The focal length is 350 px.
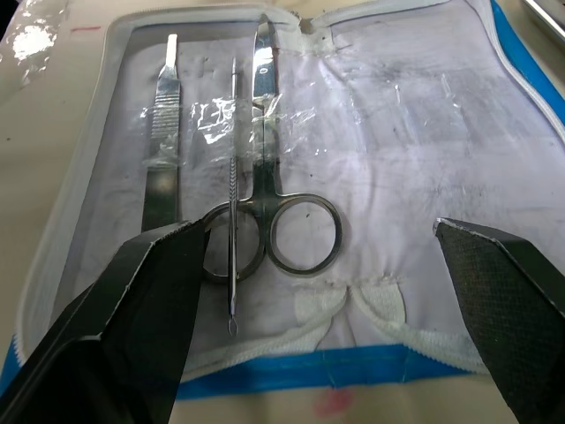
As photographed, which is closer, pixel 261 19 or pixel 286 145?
pixel 286 145

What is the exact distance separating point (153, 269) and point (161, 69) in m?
0.108

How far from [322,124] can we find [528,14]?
12.3 cm

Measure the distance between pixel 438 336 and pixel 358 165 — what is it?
0.181 feet

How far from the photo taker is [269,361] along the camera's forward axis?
86mm

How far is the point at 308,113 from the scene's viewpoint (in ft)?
0.416

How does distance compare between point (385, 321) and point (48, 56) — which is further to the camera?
point (48, 56)

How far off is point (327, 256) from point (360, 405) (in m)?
0.037

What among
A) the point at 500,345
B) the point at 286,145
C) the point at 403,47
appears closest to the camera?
the point at 500,345

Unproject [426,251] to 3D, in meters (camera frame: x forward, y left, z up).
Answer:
(0.097, -0.040, -0.012)

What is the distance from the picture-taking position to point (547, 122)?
12.0 centimetres

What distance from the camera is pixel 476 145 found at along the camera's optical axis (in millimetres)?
116

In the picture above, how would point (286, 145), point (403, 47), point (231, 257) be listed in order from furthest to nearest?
point (403, 47)
point (286, 145)
point (231, 257)

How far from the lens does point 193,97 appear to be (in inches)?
5.27

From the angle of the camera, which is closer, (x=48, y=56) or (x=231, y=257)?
(x=231, y=257)

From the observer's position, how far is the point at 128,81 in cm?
14.5

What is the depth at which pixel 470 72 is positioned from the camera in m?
0.136

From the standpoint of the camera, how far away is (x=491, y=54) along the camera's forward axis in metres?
0.142

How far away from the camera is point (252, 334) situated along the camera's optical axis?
0.290 feet

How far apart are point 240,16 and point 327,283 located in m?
0.134

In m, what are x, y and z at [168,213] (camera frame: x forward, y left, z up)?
(0.107, 0.036, -0.001)

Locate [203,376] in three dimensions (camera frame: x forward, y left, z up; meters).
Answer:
(0.084, 0.020, -0.041)

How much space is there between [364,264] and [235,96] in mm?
81
